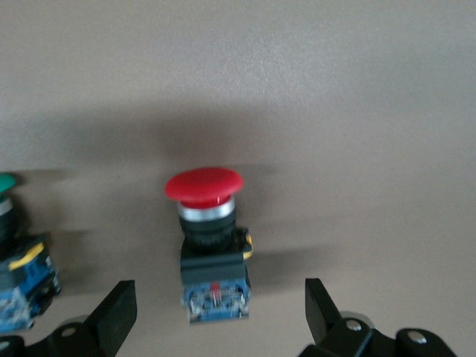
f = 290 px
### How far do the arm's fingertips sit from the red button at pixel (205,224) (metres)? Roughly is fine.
Something like 0.04 m.

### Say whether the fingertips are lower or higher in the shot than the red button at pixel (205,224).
The fingertips are lower in the shot.

